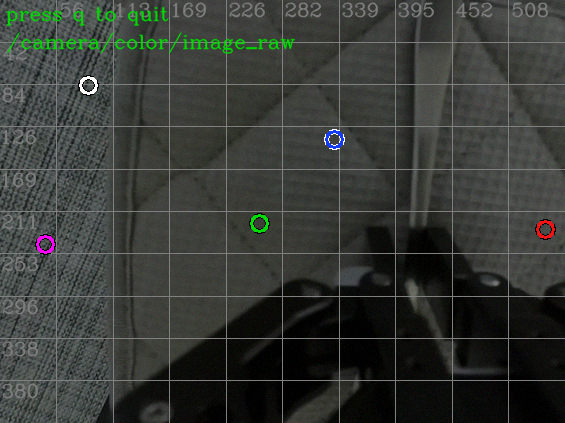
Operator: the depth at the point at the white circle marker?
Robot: 27.0 centimetres from the camera.
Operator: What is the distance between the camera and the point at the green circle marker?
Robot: The point at the green circle marker sits about 16.8 centimetres away.
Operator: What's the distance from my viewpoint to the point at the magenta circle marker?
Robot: 29.1 centimetres or so.
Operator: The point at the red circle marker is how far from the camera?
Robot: Close to 17.3 centimetres.
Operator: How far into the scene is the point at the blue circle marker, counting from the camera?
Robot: 16.2 centimetres or so.
